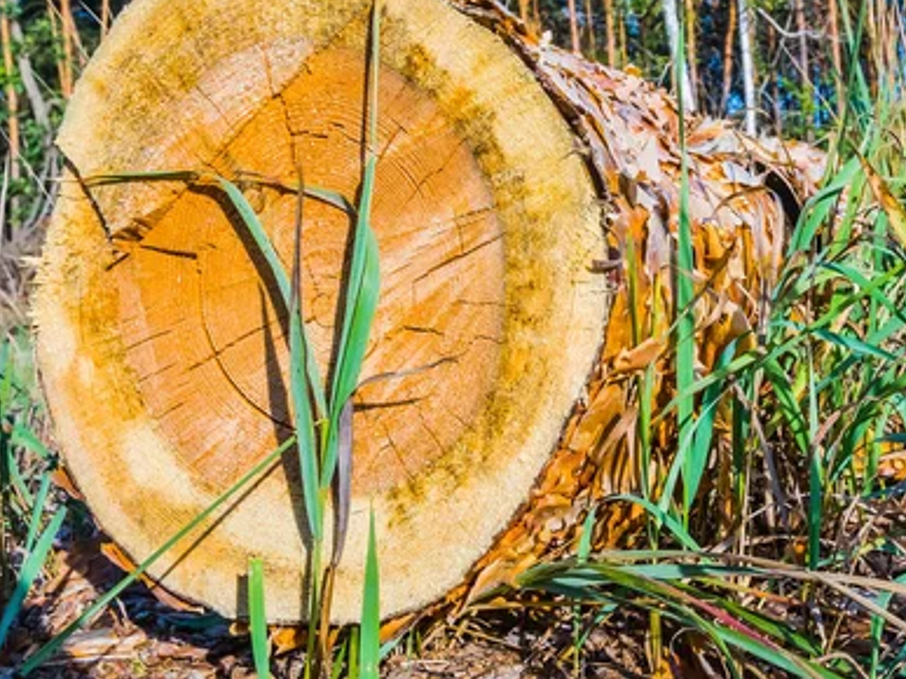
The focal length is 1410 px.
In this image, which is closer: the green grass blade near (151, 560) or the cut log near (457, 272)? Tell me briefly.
The closer one is the green grass blade.

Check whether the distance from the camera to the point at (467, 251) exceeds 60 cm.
Yes

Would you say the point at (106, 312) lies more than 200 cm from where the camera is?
No

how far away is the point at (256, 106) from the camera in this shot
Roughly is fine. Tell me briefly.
Roughly 106 cm.

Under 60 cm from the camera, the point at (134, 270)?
No

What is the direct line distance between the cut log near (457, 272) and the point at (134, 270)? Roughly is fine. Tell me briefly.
That's roughly 26 cm.

